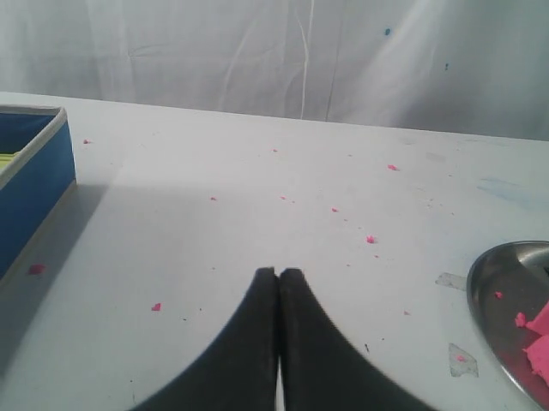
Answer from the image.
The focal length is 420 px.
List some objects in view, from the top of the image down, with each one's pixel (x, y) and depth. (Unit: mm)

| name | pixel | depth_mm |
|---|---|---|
| blue box | [35, 142] | 375 |
| pink foam piece | [38, 269] | 358 |
| pink foam piece | [520, 320] | 364 |
| pink foam piece | [538, 353] | 319 |

